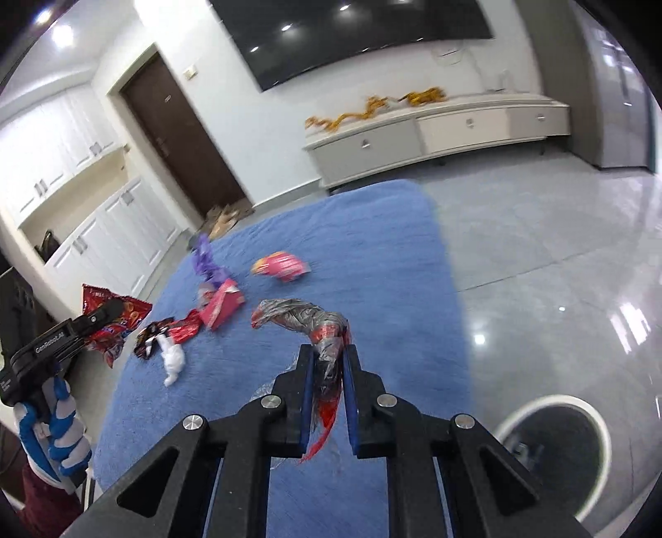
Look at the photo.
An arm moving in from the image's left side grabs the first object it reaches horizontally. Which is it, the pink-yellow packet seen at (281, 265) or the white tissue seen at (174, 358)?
the white tissue
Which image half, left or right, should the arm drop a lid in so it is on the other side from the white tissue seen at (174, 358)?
right
